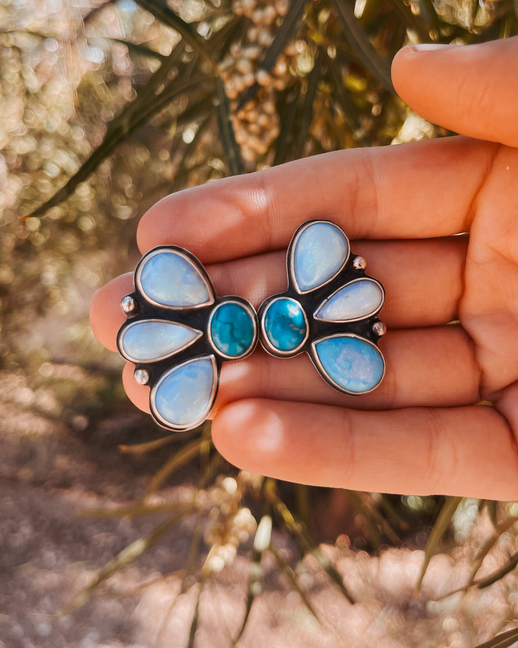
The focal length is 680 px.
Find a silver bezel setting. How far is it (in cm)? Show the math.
Location: (155, 357)
Opposite edges: (119, 348), (202, 333)
Size in the image = sqrt((202 - 119)**2 + (348 - 333)**2) = 84 px
Real size ~ 1.8 cm
Distance = focal length * real size / size in the image = 680 * 1.8 / 84 = 14.6 cm
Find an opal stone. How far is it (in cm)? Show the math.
Location: (155, 340)
Opposite edges: (120, 344), (202, 333)
Size in the image = sqrt((202 - 120)**2 + (344 - 333)**2) = 83 px
Real size ~ 1.7 cm
Distance = focal length * real size / size in the image = 680 * 1.7 / 83 = 13.9 cm
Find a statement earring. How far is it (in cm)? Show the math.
Location: (182, 335)
Opposite edges: (174, 245), (190, 428)
Size in the image = sqrt((190 - 174)**2 + (428 - 245)**2) = 184 px
Real size ~ 3.9 cm
Distance = focal length * real size / size in the image = 680 * 3.9 / 184 = 14.4 cm
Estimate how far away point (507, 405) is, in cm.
15.0
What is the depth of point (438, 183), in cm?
15.2
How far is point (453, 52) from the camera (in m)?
0.125
